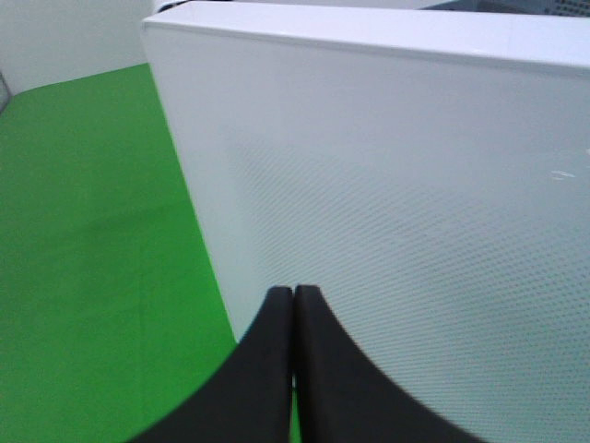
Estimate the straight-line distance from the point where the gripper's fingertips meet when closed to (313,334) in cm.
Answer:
3.0

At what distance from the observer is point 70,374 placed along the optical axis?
15.01 inches

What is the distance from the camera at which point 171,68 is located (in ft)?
0.68

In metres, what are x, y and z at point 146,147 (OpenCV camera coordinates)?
(-0.227, -0.083, 0.704)

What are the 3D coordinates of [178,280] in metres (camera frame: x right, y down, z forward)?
(-0.114, 0.078, 0.453)

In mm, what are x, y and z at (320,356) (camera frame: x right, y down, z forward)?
(5, 28, 83)

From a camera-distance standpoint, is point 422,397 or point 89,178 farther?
point 89,178

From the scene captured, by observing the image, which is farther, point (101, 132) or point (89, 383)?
point (101, 132)

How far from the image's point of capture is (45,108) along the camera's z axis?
90.8 cm

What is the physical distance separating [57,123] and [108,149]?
7.62 inches

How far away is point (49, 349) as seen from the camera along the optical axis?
1.336 feet

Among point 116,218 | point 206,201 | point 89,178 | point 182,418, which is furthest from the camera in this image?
point 89,178

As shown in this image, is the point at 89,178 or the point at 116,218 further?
the point at 89,178

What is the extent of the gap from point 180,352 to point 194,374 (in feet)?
0.09

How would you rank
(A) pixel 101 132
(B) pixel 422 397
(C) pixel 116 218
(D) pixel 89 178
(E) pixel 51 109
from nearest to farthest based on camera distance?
(B) pixel 422 397 < (C) pixel 116 218 < (D) pixel 89 178 < (A) pixel 101 132 < (E) pixel 51 109

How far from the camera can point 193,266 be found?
0.47m

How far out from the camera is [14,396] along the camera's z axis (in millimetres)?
372

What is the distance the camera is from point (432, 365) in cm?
19.2

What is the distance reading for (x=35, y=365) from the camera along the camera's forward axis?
0.40 metres

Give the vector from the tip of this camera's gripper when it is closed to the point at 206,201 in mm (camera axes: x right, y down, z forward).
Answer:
(-47, -32, 129)

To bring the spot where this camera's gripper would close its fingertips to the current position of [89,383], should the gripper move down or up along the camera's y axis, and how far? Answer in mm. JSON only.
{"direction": "down", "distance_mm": 115}

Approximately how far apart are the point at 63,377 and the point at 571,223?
395mm

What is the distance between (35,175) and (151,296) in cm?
37.2

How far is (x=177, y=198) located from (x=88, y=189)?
5.77 inches

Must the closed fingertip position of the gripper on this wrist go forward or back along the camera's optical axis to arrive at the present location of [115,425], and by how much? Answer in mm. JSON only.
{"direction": "forward", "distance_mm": 217}

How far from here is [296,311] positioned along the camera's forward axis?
102mm

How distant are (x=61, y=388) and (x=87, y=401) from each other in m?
0.03
